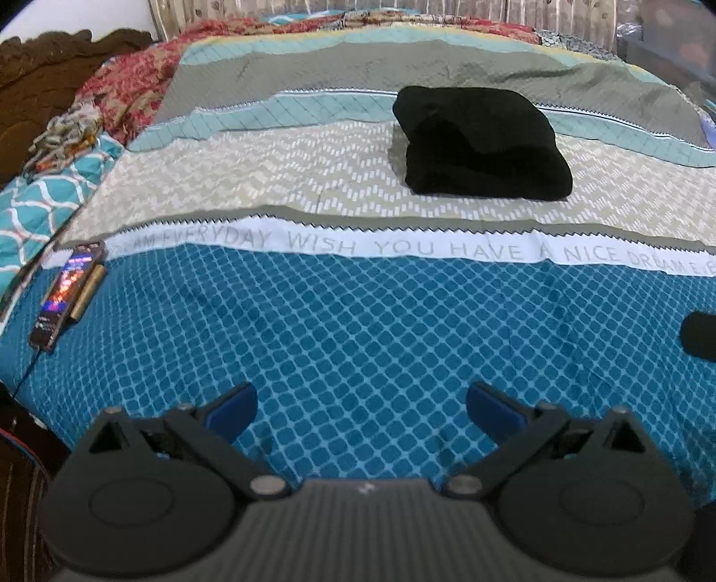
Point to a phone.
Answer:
(65, 293)

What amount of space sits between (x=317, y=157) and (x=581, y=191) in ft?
0.981

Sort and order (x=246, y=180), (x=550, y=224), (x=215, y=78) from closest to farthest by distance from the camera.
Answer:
1. (x=550, y=224)
2. (x=246, y=180)
3. (x=215, y=78)

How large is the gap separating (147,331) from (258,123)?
1.262 ft

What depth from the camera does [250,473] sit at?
0.208 ft

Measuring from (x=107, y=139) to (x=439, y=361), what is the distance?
761mm

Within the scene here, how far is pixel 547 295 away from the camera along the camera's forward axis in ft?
0.696

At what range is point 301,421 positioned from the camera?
17.2cm

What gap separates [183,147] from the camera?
17.37 inches

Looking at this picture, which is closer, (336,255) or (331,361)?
(331,361)

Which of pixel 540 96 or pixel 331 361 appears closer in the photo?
pixel 331 361

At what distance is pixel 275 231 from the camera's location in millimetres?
268

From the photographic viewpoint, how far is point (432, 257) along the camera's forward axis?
24.5 centimetres

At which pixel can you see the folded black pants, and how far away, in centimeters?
(483, 143), 26.3 centimeters

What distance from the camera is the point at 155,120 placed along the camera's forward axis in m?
0.504

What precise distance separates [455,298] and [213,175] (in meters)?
0.328

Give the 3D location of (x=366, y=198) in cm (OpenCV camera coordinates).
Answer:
(-0.1, -10.4, 30.6)

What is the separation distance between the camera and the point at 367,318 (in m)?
0.216

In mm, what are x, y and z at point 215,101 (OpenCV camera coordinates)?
(-278, -378, 484)
